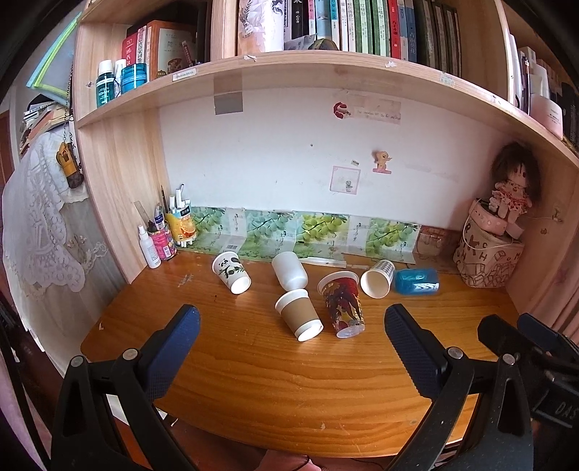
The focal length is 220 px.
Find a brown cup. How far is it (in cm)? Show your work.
Location: (294, 306)
Edges: (285, 322), (313, 308)
Size in the image = √((313 - 285)² + (322 - 308)²) = 31 px
True size ≈ 5.8 cm
Depth = focal length × true size / size in the image = 220 × 5.8 / 31 = 41.2 cm
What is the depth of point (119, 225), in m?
0.457
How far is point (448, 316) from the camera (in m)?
0.411
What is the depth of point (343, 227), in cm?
62.3
